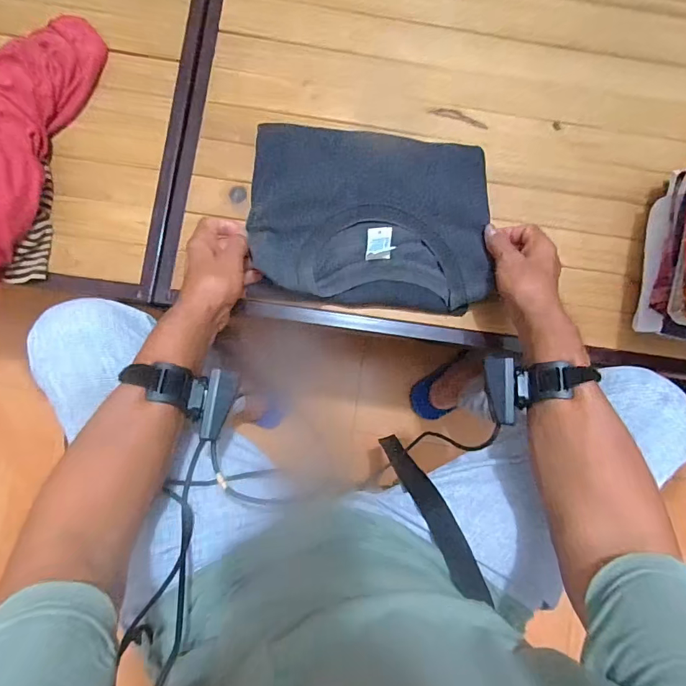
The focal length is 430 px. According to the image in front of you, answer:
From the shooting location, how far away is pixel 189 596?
1.367 ft

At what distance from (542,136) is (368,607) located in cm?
61.5

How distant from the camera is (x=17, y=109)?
19.77 inches

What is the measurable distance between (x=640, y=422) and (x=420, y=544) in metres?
0.271

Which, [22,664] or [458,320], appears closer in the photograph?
[22,664]

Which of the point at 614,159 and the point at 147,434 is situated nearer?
the point at 147,434

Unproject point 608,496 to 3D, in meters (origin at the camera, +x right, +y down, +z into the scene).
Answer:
(0.219, 0.126, 0.351)

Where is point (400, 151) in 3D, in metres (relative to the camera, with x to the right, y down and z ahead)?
(0.072, -0.241, 0.536)

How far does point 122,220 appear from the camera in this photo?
0.538m

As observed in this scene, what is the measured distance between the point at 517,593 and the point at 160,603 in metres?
0.373

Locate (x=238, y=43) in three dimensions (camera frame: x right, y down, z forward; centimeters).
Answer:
(-13.9, -39.7, 56.6)

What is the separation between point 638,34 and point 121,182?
76.3cm

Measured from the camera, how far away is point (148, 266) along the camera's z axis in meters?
0.533

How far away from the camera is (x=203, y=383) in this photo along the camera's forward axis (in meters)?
0.412

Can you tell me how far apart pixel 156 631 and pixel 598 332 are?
62.6 cm

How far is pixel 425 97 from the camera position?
588mm

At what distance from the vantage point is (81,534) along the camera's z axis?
12.29 inches

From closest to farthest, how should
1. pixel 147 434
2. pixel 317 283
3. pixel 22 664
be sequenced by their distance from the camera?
pixel 22 664 < pixel 147 434 < pixel 317 283

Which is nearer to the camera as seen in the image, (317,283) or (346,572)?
(346,572)

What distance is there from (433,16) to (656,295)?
1.589ft

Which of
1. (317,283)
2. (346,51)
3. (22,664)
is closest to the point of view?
(22,664)

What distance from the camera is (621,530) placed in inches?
13.36

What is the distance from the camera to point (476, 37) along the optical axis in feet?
1.994
